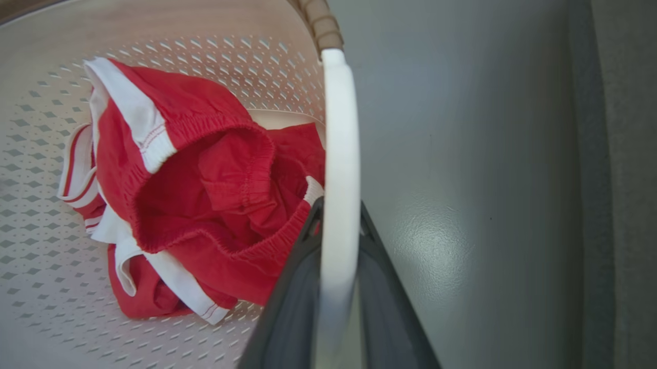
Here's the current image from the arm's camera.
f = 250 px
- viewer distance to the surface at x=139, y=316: 202 mm.
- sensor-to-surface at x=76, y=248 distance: 232 mm.
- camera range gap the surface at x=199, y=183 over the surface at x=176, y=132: 38 mm.
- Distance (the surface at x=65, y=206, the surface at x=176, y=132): 186 mm.
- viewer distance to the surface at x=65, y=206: 228 mm.
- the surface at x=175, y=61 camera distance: 180 mm.
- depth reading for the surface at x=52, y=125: 200 mm.
